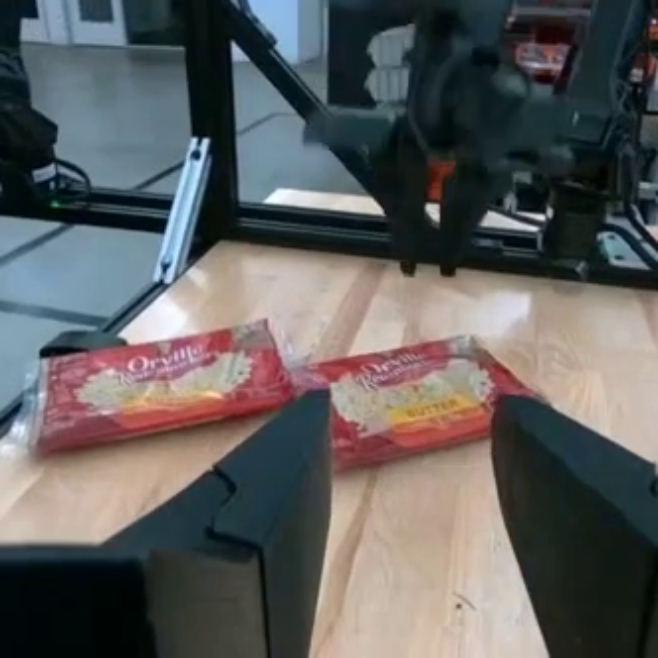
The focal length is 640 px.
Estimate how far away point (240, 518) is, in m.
0.063
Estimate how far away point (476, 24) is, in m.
0.364
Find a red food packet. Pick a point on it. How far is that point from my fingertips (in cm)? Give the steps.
Where the fingertips would meet: pixel (410, 415), depth ~ 10.9 cm
Red food packet: pixel (143, 389), depth ~ 41.4 cm
Ahead = object depth - fingertip depth = 41.4 - 10.9 = 30.5 cm
Right of the fingertips ~ -14.2 cm
Down from the fingertips ~ 3.6 cm
Total distance = sqrt(ahead**2 + right**2 + down**2) = sqrt(30.5**2 + (-14.2)**2 + 3.6**2) = 33.8 cm
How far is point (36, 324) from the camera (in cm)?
218.2
